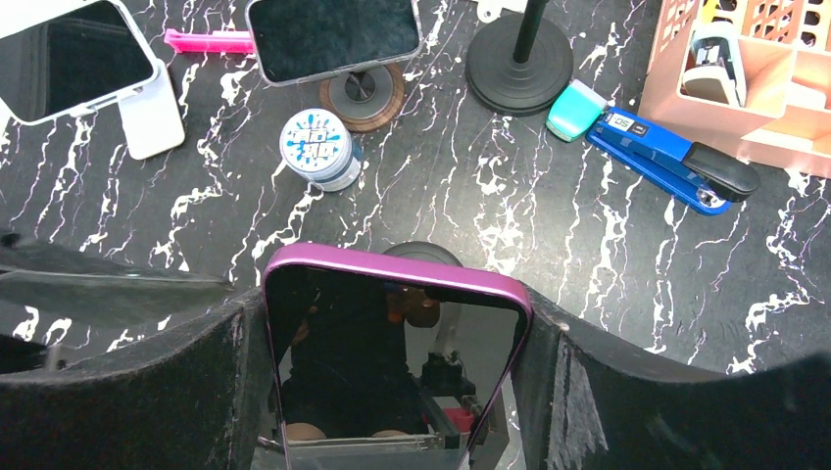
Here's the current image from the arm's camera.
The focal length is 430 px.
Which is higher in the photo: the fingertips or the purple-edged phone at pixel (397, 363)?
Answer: The fingertips.
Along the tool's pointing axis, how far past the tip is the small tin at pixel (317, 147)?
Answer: Roughly 24 cm.
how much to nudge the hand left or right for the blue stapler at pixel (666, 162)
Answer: Right by 25 cm.
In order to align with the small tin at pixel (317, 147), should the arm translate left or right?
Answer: Left.
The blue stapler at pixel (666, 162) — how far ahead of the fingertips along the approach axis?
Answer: Roughly 22 cm.
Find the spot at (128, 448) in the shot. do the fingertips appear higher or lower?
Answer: Higher.
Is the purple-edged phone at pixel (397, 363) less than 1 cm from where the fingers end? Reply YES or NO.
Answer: NO.
